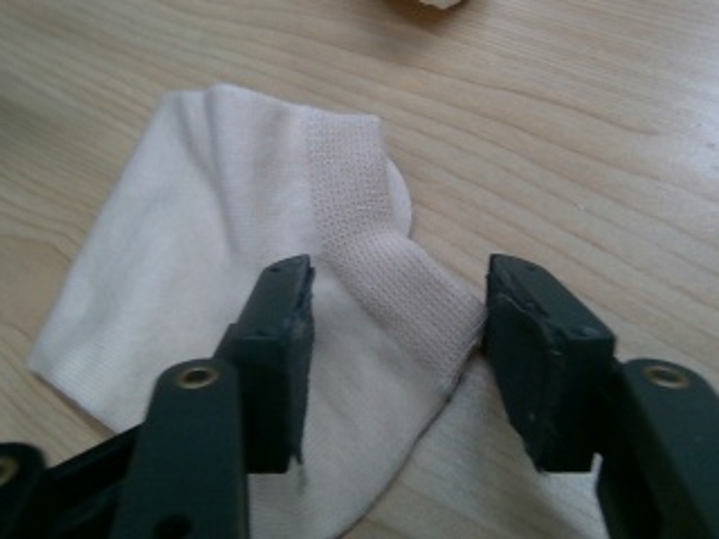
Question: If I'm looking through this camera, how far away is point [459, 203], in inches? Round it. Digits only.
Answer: 5

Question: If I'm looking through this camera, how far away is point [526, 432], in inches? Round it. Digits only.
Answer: 3

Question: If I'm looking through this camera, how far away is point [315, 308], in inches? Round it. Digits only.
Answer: 4

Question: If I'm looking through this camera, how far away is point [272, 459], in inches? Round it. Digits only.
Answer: 3

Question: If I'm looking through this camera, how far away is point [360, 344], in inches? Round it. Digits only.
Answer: 4

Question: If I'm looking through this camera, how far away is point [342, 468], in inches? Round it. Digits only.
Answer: 4

